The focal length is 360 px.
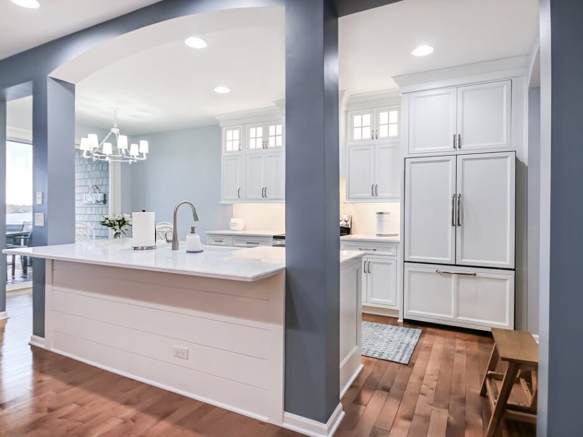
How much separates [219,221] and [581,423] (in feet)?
16.9

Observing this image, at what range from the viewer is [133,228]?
2.81 meters

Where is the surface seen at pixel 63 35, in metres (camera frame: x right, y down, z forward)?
(-1.84, -1.48, 2.93)

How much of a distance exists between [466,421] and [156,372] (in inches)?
75.1

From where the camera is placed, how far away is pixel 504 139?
3.33 m

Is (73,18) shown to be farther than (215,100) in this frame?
No

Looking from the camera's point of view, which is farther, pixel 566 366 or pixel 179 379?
pixel 179 379

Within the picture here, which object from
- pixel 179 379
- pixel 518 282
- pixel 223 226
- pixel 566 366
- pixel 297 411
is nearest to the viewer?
pixel 566 366

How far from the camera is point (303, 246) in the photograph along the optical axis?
1915mm

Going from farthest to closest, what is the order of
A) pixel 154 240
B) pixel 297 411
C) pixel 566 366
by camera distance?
1. pixel 154 240
2. pixel 297 411
3. pixel 566 366

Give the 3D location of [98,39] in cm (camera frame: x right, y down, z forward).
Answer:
(-146, -135, 274)

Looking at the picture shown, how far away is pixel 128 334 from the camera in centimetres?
249

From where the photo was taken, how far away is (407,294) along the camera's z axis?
3.76m

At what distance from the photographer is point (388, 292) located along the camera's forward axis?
3978 millimetres

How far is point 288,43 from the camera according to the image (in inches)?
77.5

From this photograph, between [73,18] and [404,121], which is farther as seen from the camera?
[404,121]

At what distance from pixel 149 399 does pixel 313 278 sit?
1.31m

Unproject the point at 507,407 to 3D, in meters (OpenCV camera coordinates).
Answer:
(1.20, 1.05, 1.99)

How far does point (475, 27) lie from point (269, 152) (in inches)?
116

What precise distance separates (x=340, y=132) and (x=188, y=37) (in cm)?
230

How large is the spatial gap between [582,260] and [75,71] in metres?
3.65

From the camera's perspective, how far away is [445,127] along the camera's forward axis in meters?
3.56

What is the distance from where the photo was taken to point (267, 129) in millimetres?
5094
